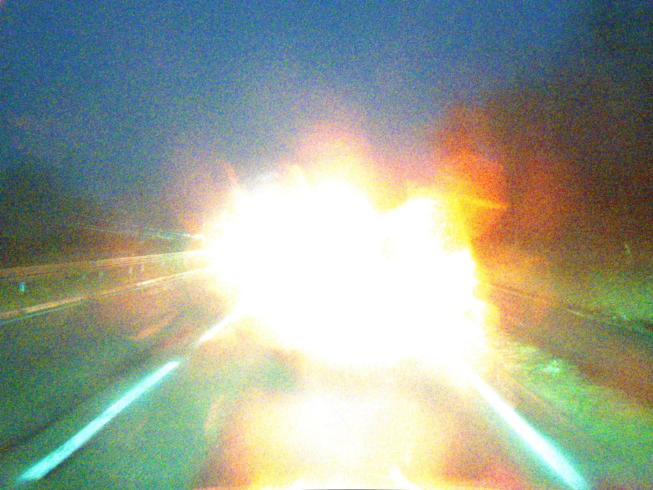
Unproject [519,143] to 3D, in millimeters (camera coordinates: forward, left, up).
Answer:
(30783, -9113, 4556)

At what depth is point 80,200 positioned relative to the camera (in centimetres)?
3724

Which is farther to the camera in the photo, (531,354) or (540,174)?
(540,174)

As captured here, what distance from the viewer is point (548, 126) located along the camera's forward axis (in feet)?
101

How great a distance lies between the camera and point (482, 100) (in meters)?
30.7

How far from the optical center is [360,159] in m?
7.24

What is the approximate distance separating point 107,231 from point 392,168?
138ft

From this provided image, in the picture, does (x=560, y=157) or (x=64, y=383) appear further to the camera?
(x=560, y=157)

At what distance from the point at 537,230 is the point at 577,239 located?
137 inches

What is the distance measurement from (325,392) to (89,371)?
267cm

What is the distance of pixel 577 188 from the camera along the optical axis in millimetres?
23286

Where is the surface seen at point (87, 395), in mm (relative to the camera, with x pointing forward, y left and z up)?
(6523, 2324, -1394)

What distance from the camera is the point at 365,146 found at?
23.6ft

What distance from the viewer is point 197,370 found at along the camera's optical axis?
765cm

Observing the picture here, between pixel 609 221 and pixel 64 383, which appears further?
pixel 609 221

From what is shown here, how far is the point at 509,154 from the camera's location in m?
30.7

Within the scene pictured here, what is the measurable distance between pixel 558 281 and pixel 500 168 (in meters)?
12.1

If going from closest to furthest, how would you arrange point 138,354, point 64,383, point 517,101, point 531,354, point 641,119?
point 64,383, point 531,354, point 138,354, point 641,119, point 517,101

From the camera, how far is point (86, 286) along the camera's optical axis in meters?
16.3

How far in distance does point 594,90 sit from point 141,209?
2497 centimetres

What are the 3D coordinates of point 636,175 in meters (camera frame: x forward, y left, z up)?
(18.97, -9.09, 1.93)

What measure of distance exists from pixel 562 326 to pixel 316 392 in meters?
5.61

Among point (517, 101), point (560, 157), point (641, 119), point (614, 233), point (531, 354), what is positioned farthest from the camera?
point (517, 101)
